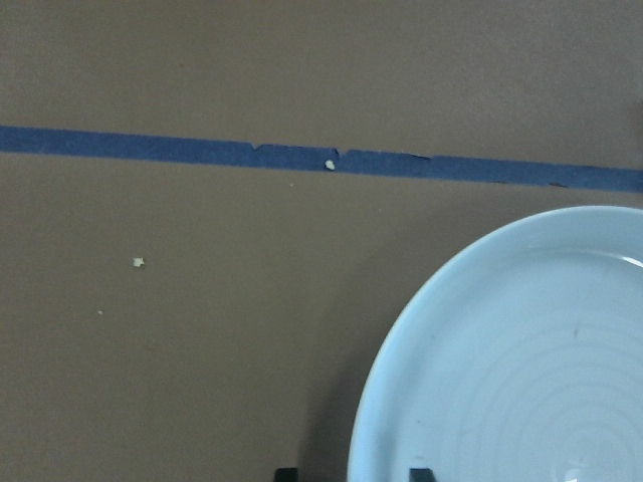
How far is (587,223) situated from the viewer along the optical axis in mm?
166

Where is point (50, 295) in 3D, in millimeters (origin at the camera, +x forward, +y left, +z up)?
(159, 93, -18)

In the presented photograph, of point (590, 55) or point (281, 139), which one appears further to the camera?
point (590, 55)

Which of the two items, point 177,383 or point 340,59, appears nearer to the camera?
point 177,383

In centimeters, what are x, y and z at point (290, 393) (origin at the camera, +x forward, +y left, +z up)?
(16.2, 1.1, -5.2)

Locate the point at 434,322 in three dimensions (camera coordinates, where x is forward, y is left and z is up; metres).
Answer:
(0.163, -0.039, -0.028)

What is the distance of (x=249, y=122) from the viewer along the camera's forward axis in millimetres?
177

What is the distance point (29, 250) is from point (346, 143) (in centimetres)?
11.9

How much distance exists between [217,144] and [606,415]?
0.17 meters

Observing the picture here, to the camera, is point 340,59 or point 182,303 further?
point 340,59

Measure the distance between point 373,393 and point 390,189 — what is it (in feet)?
0.24

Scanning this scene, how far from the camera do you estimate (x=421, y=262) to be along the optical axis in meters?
0.17

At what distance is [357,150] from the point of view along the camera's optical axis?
0.18m

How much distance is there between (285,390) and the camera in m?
0.16

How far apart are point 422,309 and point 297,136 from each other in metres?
0.08

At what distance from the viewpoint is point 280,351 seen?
0.539 ft

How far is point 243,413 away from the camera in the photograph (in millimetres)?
160

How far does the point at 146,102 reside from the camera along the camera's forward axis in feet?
0.57

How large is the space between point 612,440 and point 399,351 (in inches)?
3.43

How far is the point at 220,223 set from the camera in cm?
16.9

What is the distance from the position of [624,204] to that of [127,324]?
19.5cm
